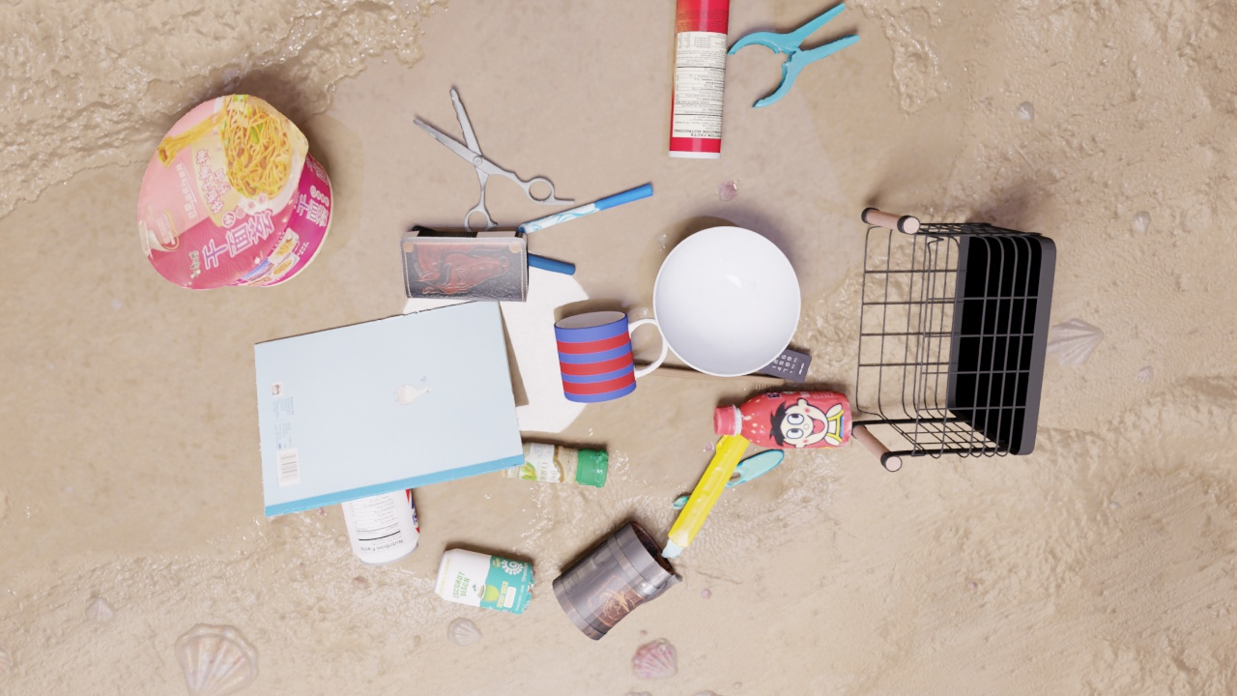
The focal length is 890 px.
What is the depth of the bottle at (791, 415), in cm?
93.2
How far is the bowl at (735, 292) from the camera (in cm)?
88.4
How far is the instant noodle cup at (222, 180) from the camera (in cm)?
80.6
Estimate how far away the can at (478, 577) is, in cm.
95.4
